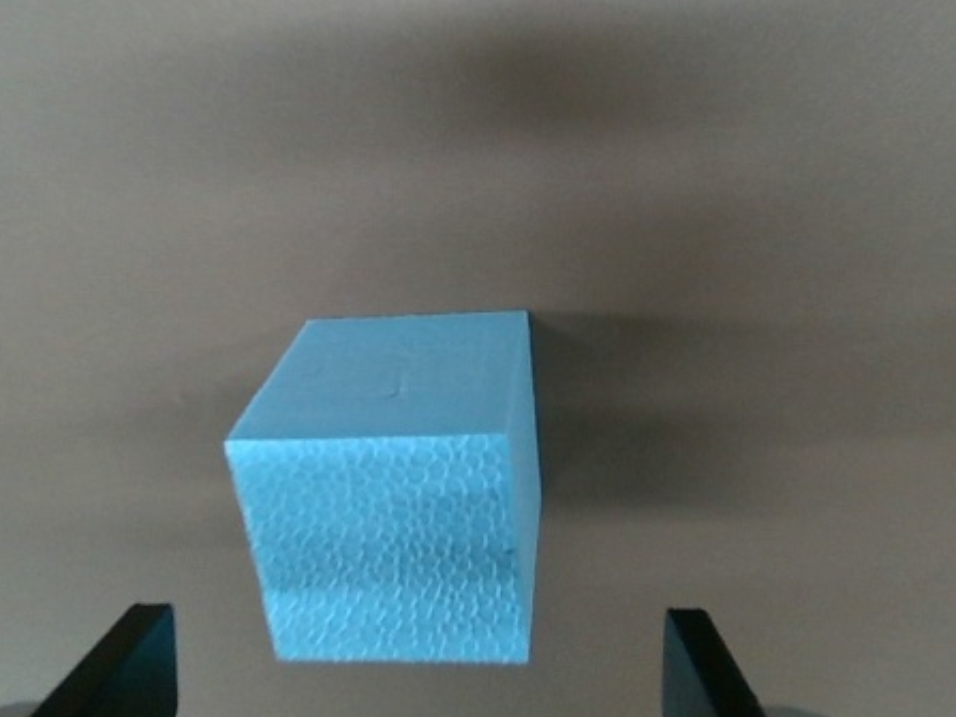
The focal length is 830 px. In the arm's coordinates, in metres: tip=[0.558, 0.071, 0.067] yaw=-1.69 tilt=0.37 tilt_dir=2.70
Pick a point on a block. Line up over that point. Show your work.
Block: pixel (394, 482)
Where the gripper would land: (435, 568)
Offset right in the picture ≈ -0.008 m
Offset up in the picture ≈ 0.021 m
Picture right, in the arm's axes = (cos(yaw), sin(yaw)) = (cos(-1.69), sin(-1.69)) = (-0.119, -0.993)
Picture up, in the arm's axes = (-sin(yaw), cos(yaw)) = (0.993, -0.119)
Move = offset right * picture right + offset up * picture up = -0.008 * (-0.119, -0.993) + 0.021 * (0.993, -0.119) = (0.022, 0.005) m
Goal = tip + move = (0.558, 0.071) + (0.022, 0.005) = (0.580, 0.076) m
Length of the move = sqrt(0.022^2 + 0.005^2) = 0.023 m
Lined up before the move (within 0.02 m)? 0.023 >= 0.02, so no
